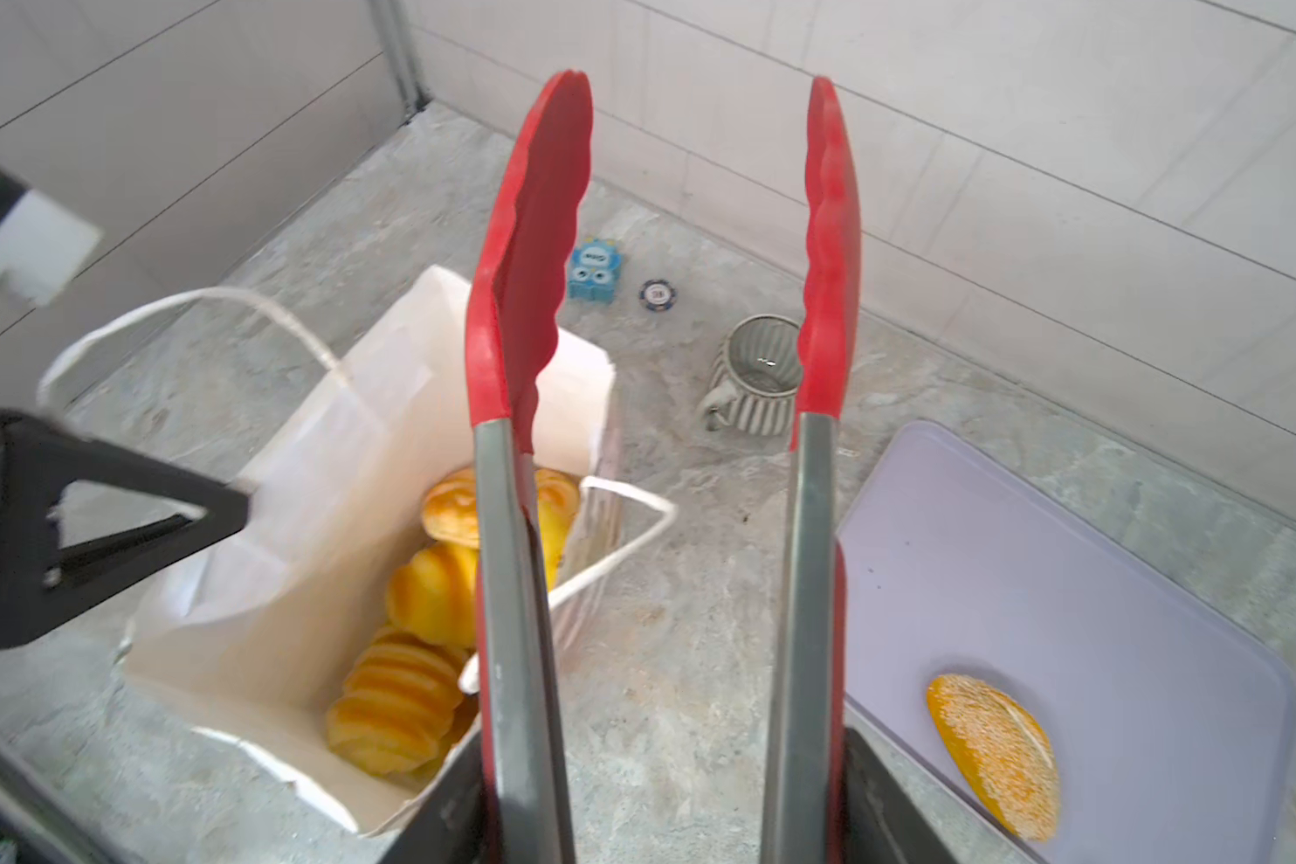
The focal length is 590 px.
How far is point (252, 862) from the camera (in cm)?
40.9
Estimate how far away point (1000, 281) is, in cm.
57.9
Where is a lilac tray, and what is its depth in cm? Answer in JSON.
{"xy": [992, 591], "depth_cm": 52.1}
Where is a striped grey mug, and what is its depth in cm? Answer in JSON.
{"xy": [765, 340], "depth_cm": 55.9}
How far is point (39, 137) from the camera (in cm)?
50.2
